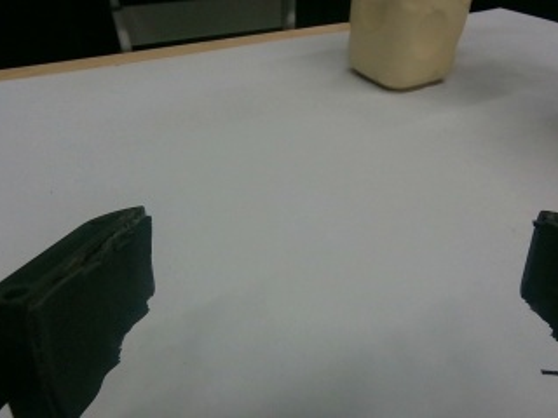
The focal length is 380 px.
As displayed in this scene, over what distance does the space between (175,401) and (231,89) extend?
271mm

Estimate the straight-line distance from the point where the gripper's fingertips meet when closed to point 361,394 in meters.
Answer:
0.067

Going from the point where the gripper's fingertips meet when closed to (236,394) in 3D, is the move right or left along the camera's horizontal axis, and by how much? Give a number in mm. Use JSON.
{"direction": "left", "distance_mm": 32}

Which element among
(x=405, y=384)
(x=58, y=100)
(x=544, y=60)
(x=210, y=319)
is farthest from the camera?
(x=544, y=60)

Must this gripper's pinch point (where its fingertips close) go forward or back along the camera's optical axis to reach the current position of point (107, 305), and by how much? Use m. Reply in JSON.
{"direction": "back", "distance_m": 0.040}

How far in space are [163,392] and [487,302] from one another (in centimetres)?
14.2

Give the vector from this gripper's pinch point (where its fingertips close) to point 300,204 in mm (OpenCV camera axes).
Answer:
(-4, -10, 107)

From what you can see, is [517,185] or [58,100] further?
[58,100]

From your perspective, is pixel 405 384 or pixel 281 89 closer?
pixel 405 384

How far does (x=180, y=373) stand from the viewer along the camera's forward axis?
14.5 centimetres

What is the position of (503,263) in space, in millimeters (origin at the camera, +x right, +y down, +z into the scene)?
(113, 28, 183)

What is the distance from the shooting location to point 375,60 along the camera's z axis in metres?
0.335

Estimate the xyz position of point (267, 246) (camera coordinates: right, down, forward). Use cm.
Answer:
(-0.5, 1.9, 19.5)

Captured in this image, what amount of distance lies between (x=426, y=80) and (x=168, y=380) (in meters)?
0.323

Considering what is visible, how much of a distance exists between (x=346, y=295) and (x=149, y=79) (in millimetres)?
291

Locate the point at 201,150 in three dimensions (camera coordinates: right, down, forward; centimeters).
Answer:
(-5.3, -4.0, 26.5)

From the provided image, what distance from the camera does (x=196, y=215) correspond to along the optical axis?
214 mm

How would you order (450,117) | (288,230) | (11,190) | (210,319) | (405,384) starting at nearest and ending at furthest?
1. (405,384)
2. (210,319)
3. (288,230)
4. (11,190)
5. (450,117)

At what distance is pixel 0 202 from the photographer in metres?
0.223

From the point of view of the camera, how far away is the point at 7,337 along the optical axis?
0.057 metres

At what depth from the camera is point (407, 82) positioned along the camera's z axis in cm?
33.3

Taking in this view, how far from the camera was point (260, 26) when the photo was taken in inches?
70.39

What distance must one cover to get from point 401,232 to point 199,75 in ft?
0.858

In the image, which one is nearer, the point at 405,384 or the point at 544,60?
the point at 405,384

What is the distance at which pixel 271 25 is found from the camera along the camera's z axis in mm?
1803

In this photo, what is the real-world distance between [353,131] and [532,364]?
0.627ft

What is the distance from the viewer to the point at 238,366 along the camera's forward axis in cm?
14.7
